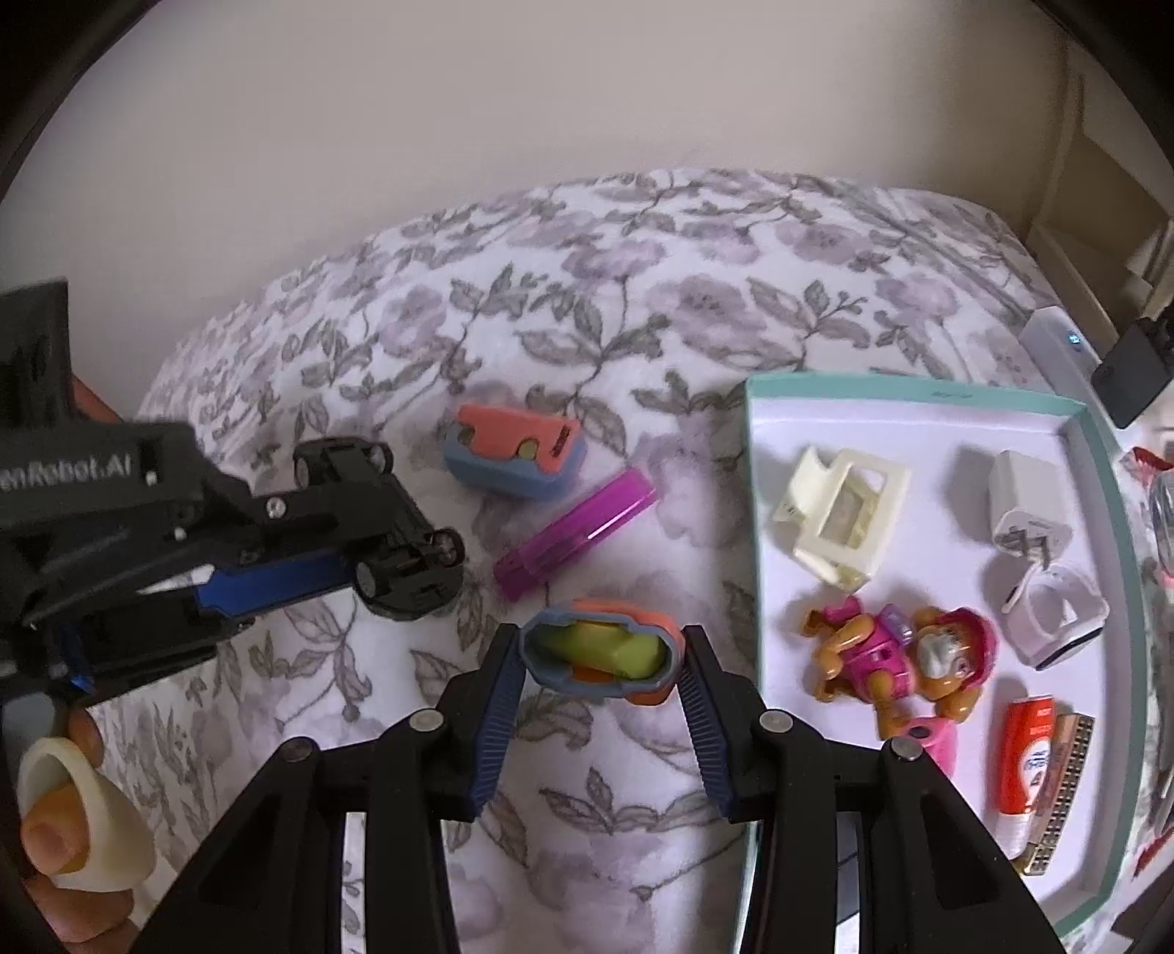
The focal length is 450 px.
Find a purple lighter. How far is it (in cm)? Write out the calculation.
Position in the image: (613, 505)
Endpoints: (499, 586), (648, 481)
Span in the image = sqrt((648 - 499)^2 + (586 - 481)^2) = 182 px
True span: about 8.1 cm
Distance from the camera = focal length * true span / span in the image = 450 * 8.1 / 182 = 20.0 cm
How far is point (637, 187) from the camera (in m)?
0.321
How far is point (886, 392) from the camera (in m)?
0.178
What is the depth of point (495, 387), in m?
0.256
